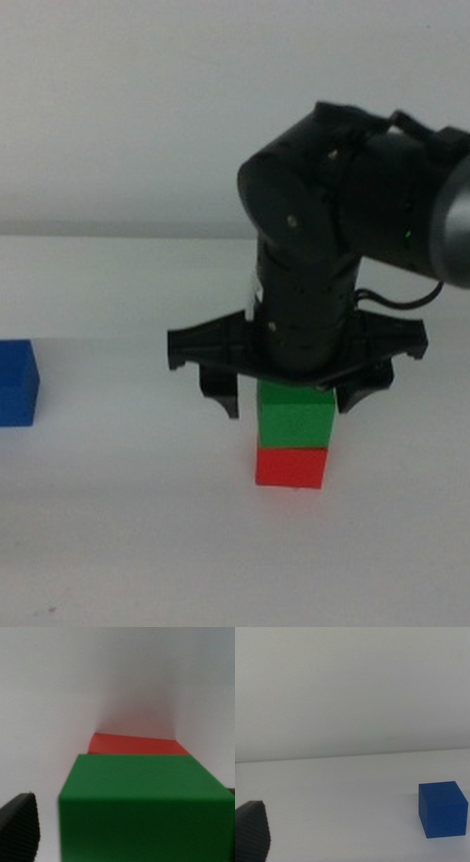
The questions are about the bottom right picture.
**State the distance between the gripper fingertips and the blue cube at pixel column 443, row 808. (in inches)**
10.0

